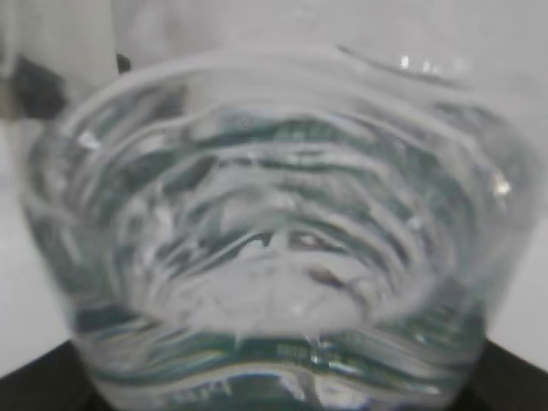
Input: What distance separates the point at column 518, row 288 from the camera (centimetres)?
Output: The point at column 518, row 288 sits about 34.7 centimetres away.
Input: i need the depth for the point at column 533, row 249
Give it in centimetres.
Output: 38.2 centimetres from the camera.
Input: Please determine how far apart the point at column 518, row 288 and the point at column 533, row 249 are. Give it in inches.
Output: It's about 2.2 inches.
